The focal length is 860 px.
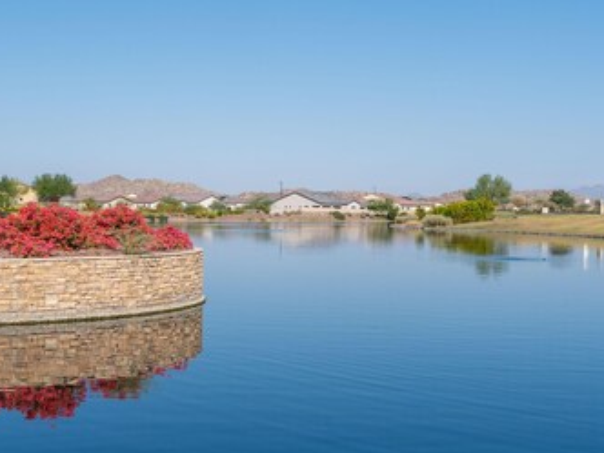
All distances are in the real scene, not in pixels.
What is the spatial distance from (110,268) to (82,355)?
6349mm

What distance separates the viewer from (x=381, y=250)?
230ft

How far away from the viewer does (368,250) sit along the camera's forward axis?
70.0 metres

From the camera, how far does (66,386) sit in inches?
670

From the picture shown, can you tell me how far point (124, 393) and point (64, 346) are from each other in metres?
5.56

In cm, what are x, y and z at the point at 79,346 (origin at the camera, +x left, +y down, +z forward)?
(567, 306, 2161)

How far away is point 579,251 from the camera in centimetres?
6972

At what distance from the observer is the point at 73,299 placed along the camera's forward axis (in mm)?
25612

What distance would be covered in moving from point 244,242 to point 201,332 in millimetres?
54786

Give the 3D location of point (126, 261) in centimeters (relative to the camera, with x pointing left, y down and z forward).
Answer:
(553, 109, 2687)

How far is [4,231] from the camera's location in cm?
2779

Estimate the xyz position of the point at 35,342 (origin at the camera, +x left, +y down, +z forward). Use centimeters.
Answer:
(689, 301, 2187)

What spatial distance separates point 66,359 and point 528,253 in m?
51.8

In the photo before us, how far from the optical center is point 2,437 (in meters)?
13.4

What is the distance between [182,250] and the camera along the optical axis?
31.2 metres

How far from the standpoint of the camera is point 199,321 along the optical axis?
27112 mm
